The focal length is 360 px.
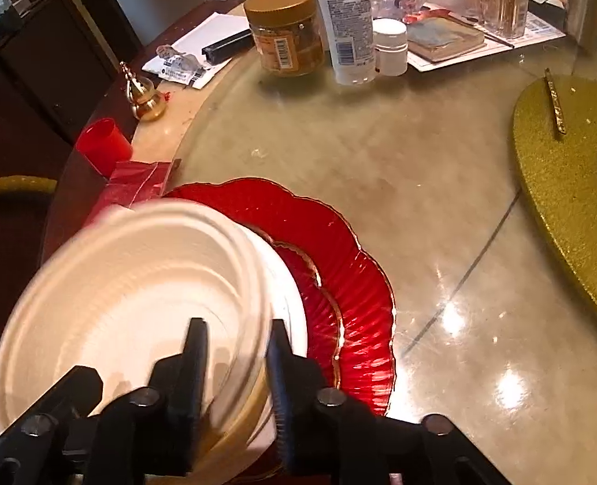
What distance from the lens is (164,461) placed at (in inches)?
2.56

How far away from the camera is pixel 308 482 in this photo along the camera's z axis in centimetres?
12.7

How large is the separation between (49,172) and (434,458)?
1.22 meters

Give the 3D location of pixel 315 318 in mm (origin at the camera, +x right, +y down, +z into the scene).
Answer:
(9, 39, 181)

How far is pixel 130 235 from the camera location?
164 millimetres

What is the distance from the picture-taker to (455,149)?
29.9 centimetres

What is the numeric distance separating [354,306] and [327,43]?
10.51 inches

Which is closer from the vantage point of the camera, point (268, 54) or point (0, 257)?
point (268, 54)

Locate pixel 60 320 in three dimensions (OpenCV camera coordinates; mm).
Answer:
(-123, 42, 153)

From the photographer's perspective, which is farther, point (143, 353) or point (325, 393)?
point (143, 353)

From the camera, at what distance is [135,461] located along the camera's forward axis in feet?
0.19

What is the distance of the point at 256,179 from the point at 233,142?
0.15m

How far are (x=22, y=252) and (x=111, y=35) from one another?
3.525 ft

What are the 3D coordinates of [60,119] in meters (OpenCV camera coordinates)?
(-0.807, -0.439, 0.981)

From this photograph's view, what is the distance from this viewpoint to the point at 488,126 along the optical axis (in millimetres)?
307

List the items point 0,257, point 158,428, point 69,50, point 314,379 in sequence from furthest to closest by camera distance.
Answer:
point 69,50, point 0,257, point 314,379, point 158,428

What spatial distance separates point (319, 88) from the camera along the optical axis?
36.3cm

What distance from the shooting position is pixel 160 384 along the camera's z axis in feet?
0.28

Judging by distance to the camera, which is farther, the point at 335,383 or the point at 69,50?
the point at 69,50

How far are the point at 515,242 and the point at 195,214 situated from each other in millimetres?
241

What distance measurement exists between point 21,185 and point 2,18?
0.59m

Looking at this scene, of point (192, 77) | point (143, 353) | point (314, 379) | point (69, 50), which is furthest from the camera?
point (69, 50)

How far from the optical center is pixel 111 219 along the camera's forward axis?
0.540ft
